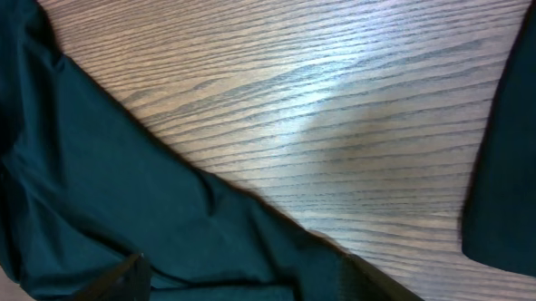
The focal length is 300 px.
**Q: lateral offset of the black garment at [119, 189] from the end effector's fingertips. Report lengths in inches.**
5.3 to the left

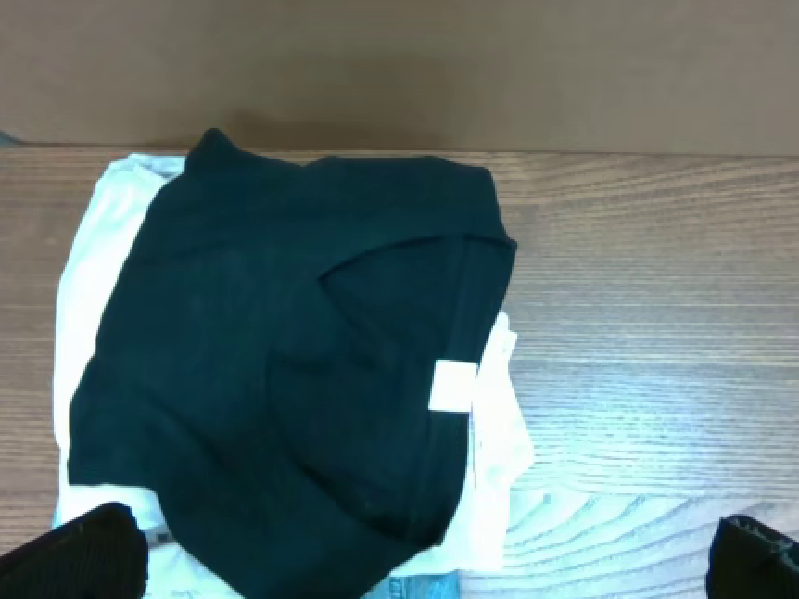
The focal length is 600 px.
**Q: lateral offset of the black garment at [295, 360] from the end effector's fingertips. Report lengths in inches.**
2.6 to the left

